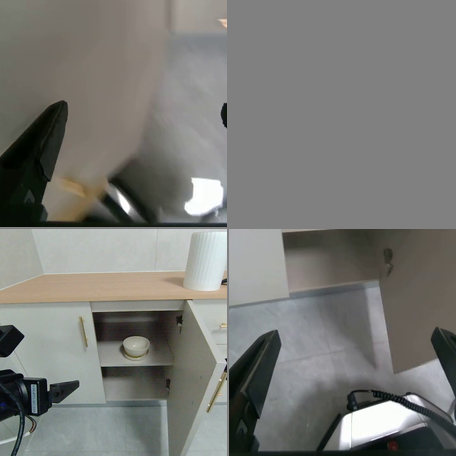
Estimate depth: the point at column 169, row 119. Use centimeters.
70.8
What's the range from the camera to the point at column 163, row 158, in centimeters?
71.9
does the point at column 209, row 144 sit further than 150 centimetres away from the lens
Answer yes or no.
no
